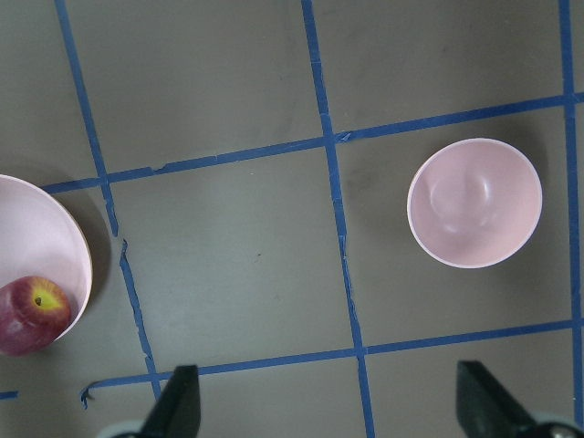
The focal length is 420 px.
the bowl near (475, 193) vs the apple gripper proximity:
the bowl
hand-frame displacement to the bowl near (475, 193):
right 169 mm, up 56 mm and forward 275 mm
